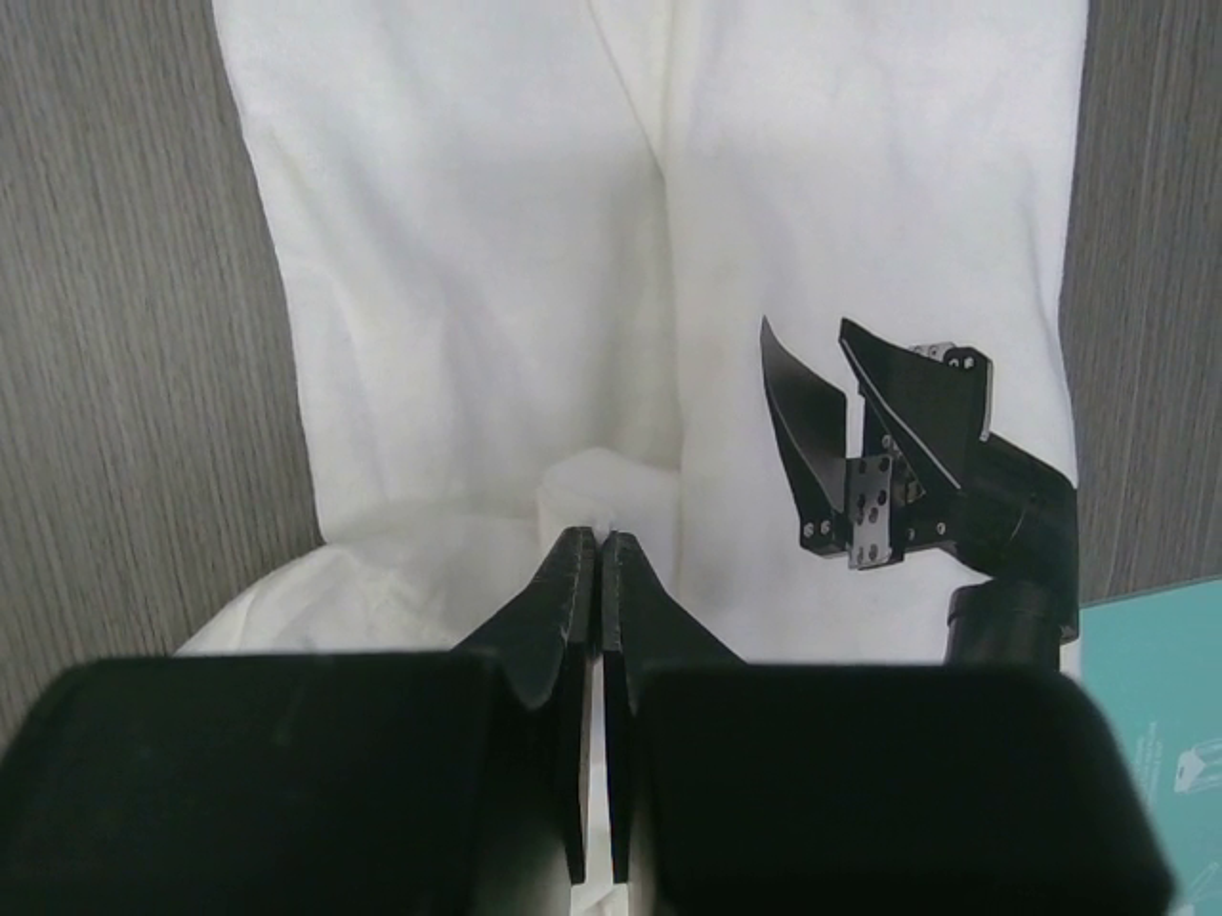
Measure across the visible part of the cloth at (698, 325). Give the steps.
Actual size ≈ 20.5 cm
Opposite edges: (290, 319), (1056, 332)
Size in pixels = √((1056 - 290)² + (332 - 319)²) = 766 px
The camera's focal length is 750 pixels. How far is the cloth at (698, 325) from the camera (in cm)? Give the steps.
Distance from the camera = focal length · actual size / size in pixels = 750 · 20.5 / 766 = 20.1 cm
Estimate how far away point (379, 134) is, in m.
0.169
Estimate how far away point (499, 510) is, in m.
0.181
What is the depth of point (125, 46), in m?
0.156
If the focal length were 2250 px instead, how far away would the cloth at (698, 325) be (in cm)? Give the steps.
Distance from the camera = focal length · actual size / size in pixels = 2250 · 20.5 / 766 = 60.2 cm
